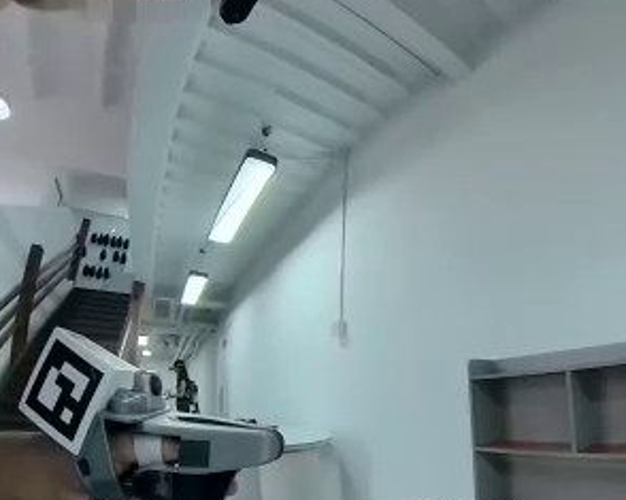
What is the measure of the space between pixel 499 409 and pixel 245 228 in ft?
10.38

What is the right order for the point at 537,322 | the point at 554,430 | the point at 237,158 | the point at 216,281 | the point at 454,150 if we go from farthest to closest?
the point at 216,281 > the point at 237,158 > the point at 454,150 > the point at 537,322 > the point at 554,430

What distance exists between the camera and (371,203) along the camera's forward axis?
1877 millimetres

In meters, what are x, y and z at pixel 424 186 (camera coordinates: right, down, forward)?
(0.489, -0.312, 1.468)

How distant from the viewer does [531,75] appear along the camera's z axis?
3.516ft

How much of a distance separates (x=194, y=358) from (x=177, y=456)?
22.946ft

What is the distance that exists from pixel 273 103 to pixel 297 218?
108.2 cm

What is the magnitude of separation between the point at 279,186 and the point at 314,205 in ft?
1.31

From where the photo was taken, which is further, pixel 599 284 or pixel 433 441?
pixel 433 441

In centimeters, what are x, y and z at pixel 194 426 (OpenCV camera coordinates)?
(-9.7, 12.2, 22.8)

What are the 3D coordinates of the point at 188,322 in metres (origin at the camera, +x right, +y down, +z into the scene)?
(-2.171, 1.126, 5.755)

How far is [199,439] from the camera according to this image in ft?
0.71

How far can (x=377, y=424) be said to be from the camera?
1.32 metres

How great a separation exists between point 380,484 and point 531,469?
0.82m

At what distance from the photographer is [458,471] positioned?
843 millimetres

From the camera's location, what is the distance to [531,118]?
101.2cm

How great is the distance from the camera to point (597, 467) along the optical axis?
1.461 feet

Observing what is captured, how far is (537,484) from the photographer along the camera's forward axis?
0.57 metres

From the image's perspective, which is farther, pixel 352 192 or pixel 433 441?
pixel 352 192

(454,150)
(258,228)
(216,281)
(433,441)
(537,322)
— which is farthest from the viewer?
(216,281)

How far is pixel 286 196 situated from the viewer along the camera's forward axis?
10.065 ft

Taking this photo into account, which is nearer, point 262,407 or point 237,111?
point 237,111

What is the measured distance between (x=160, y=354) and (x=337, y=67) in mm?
6015
